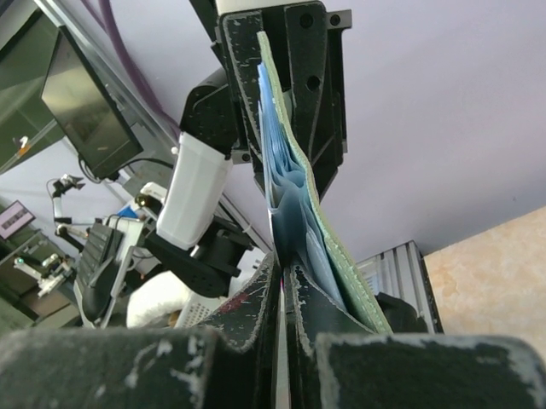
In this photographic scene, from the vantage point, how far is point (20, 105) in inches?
141.66

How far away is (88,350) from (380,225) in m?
0.785

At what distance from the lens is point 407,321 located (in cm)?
48.6

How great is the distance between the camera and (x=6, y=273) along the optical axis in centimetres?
444.2

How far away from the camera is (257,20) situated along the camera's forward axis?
0.651 feet

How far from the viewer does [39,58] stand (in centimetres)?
335.0

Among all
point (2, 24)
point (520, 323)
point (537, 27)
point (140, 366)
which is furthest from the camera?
point (2, 24)

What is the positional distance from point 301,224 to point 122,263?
51.2 cm

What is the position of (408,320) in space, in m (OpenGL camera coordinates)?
(0.183, -0.157, -0.486)

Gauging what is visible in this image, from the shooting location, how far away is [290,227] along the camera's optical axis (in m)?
0.122

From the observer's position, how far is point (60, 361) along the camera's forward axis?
0.108ft

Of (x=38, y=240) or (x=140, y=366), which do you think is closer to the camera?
(x=140, y=366)

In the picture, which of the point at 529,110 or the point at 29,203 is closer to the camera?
the point at 529,110

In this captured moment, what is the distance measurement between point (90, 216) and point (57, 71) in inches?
125.49

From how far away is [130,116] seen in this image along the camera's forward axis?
0.717 metres

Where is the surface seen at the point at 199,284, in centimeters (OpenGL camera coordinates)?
(-9.8, -10.7, -49.9)

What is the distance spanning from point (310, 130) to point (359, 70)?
1.591 feet

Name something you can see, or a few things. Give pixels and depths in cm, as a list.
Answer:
- dark monitor (90, 106): 62.3 cm
